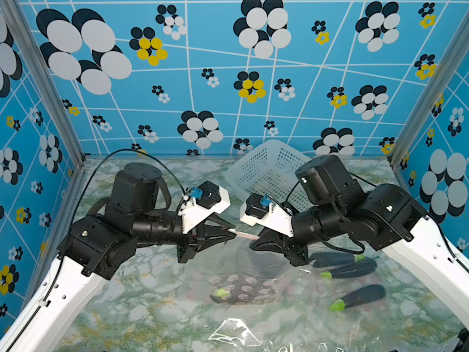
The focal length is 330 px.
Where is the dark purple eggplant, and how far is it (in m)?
(357, 270), 0.914 m
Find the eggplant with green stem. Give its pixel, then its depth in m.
(371, 292), 0.889 m
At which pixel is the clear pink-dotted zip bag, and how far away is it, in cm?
(370, 319), 86.1 cm
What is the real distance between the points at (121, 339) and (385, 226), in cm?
69.7
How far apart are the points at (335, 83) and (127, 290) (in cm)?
88.0
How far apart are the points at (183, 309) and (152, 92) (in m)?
0.669
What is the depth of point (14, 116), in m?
0.890
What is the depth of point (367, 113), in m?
1.123
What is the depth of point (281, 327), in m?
0.849
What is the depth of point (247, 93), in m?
1.078
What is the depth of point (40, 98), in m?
1.017
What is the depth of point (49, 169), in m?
1.070
